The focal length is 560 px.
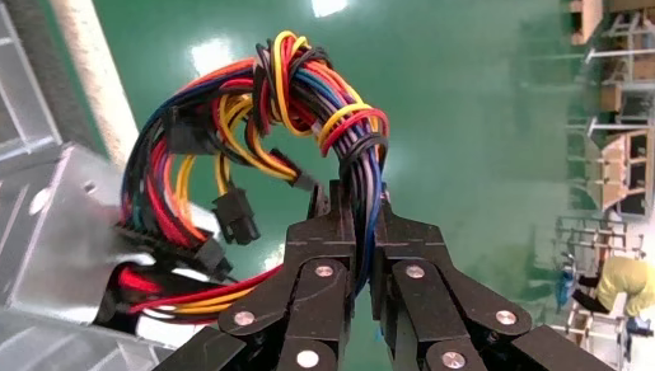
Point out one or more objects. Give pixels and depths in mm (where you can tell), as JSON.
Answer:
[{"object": "white rail", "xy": [80, 36], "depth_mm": 398}, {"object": "power supply", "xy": [15, 240]}]

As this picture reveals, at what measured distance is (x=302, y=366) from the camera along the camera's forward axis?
0.09m

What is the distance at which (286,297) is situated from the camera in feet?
0.36

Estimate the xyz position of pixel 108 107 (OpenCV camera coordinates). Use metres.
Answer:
(-0.171, -0.061, 0.433)

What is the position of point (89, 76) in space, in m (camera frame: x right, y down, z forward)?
(-0.178, -0.081, 0.414)

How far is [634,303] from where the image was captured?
16.634 ft

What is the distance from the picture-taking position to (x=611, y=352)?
207.05 inches

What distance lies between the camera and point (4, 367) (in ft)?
1.33

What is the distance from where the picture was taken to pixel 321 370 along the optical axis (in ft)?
0.29

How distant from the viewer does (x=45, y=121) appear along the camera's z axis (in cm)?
42.0

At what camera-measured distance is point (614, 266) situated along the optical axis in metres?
5.11
